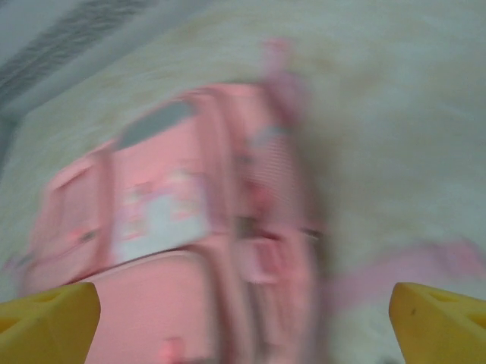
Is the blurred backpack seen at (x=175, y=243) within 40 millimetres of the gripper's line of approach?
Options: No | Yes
No

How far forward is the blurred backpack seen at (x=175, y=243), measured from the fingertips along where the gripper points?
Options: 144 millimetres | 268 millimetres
144 millimetres

